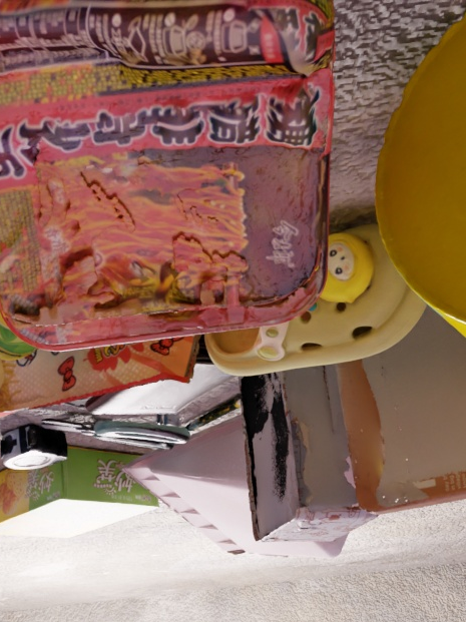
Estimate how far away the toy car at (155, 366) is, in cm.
80.4
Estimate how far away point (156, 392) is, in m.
0.76
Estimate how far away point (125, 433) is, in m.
1.00
